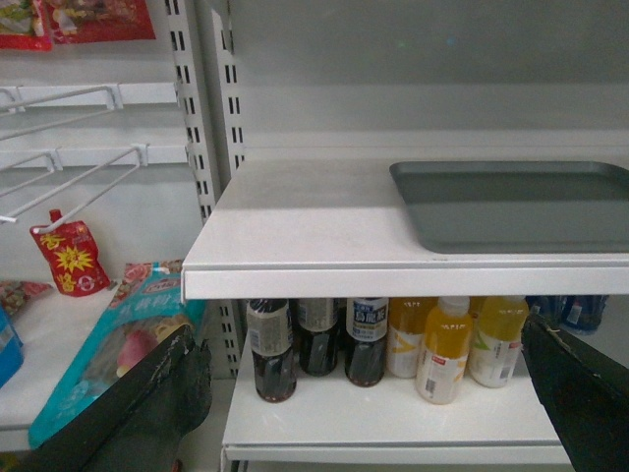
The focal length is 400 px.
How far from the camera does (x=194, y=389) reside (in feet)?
0.346

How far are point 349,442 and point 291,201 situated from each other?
1.146 ft

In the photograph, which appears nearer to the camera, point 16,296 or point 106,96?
point 106,96

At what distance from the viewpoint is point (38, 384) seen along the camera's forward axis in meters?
0.585

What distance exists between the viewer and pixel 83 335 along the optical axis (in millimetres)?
678

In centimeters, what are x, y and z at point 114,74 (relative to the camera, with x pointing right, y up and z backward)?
(-32.5, 26.7, -62.1)

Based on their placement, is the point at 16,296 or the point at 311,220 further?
the point at 16,296

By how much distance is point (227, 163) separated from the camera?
2.403 feet

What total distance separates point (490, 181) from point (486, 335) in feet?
0.753

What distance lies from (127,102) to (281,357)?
0.467 m

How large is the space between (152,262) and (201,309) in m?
0.184

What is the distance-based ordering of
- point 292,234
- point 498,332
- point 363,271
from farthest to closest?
point 498,332, point 292,234, point 363,271

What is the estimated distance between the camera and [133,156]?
2.238ft

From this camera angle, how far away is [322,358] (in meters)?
0.638

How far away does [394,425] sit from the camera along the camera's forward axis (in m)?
0.578

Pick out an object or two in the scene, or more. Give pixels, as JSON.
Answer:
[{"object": "silver tray", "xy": [521, 206]}]

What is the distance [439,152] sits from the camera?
0.689 m

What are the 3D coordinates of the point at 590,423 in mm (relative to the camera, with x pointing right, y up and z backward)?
(54, -36, -79)
